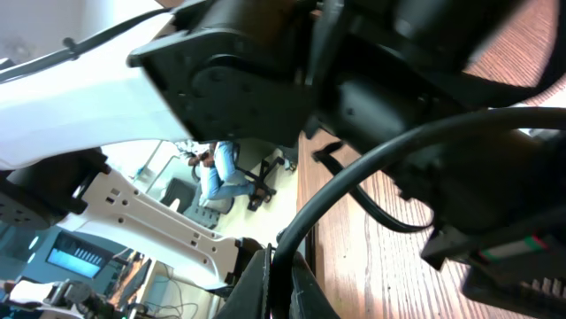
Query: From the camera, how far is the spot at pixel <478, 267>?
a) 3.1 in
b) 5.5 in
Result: b
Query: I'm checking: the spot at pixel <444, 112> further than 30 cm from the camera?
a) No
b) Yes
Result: a
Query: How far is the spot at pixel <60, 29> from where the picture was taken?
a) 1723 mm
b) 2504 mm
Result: b
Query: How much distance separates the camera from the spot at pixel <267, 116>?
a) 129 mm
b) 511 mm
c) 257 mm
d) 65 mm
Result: a
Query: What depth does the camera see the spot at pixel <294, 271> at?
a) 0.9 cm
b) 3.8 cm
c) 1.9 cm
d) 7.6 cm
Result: d
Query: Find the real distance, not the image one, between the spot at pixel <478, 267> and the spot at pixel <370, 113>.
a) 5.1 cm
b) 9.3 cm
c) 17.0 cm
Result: b
